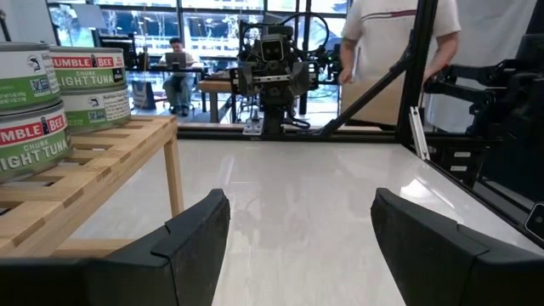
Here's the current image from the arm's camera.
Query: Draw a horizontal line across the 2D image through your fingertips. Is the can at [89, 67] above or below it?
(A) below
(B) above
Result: (B) above
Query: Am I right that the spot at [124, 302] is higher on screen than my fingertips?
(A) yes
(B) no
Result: (B) no
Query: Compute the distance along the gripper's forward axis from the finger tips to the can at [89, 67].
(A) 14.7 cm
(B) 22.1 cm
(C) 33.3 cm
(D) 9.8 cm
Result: (A) 14.7 cm
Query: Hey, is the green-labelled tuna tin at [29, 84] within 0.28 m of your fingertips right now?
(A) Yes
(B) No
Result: (A) Yes
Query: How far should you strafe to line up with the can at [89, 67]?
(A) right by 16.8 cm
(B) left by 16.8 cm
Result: (B) left by 16.8 cm
